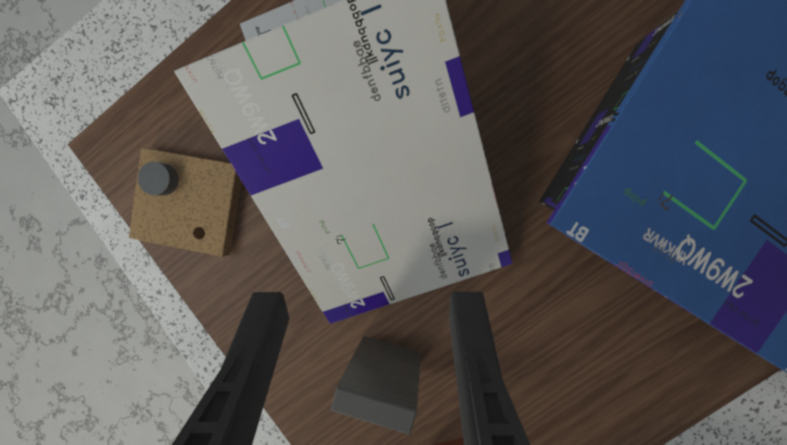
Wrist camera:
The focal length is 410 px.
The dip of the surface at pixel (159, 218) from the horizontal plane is 0°.
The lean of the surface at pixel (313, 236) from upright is 60°.
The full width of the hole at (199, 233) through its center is 0.9 cm.
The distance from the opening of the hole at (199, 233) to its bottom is 0.8 cm.
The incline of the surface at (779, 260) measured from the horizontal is 18°.
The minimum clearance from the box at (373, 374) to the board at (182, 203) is 10.8 cm.
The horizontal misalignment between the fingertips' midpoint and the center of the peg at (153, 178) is 16.8 cm.
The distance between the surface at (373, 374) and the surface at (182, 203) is 16.9 cm.
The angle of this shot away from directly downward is 6°.
